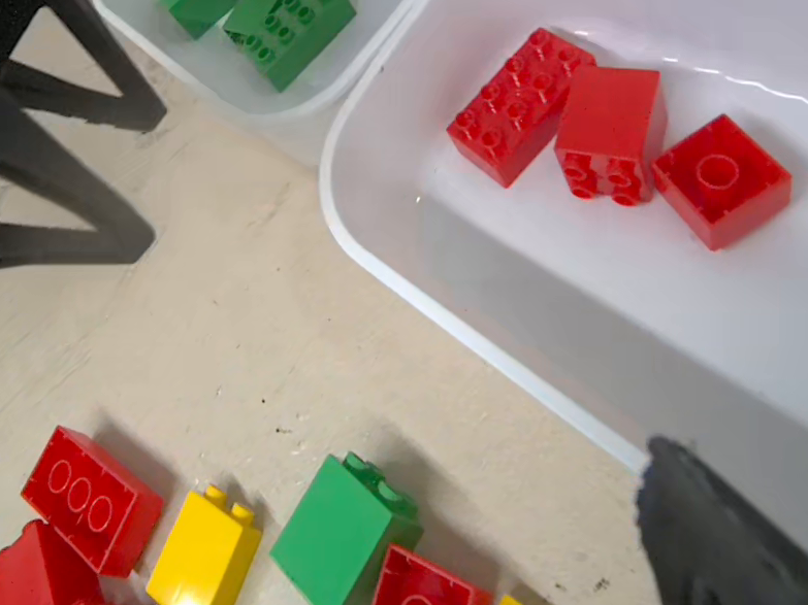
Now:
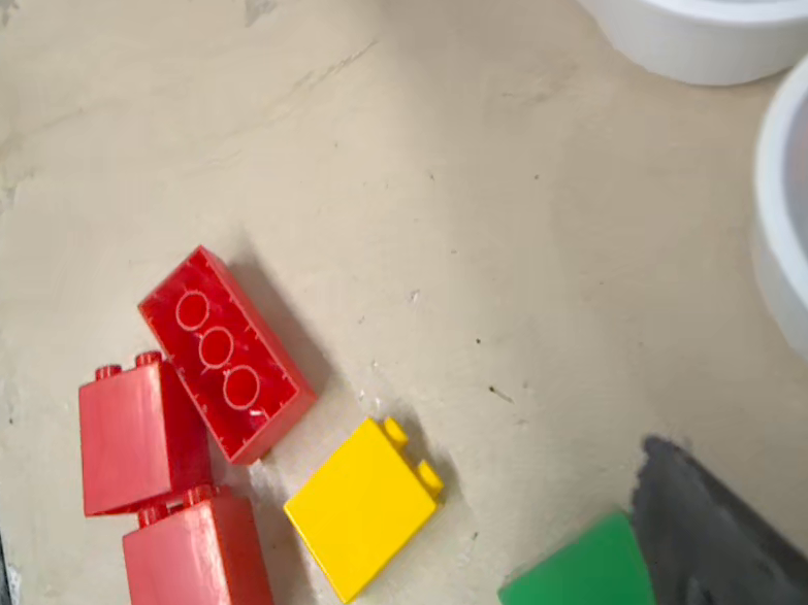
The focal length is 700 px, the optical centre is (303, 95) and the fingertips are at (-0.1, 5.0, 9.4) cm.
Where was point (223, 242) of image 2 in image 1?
[85, 423]
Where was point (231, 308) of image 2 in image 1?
[85, 460]
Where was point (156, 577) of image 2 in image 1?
out of view
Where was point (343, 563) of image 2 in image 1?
out of view
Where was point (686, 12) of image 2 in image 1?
[308, 111]
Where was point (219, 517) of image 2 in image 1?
out of view
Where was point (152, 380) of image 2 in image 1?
[33, 539]
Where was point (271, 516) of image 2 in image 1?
out of view
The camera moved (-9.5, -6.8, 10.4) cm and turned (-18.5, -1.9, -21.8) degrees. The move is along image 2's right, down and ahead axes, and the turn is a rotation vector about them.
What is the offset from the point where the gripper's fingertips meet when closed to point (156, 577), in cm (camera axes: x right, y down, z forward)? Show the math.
Same point in image 1: out of view, so can't triangulate
Estimated depth ~ 21.2 cm
Right of the camera ~ -4.5 cm
Down from the camera ~ 13.7 cm
Offset = (right, down, depth) - fingertips = (-4.5, 13.7, 21.2) - (-0.1, 5.0, 9.4) = (-4.4, 8.7, 11.8) cm
Would the fingertips close on that exact spot? no
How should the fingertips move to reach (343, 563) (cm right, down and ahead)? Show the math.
Same point in image 1: out of view, so can't triangulate
Estimated depth ~ 21.2 cm
Right of the camera ~ 1.2 cm
Down from the camera ~ 13.3 cm
Offset = (right, down, depth) - fingertips = (1.2, 13.3, 21.2) - (-0.1, 5.0, 9.4) = (1.3, 8.3, 11.8) cm
Would the fingertips close on that exact spot? no
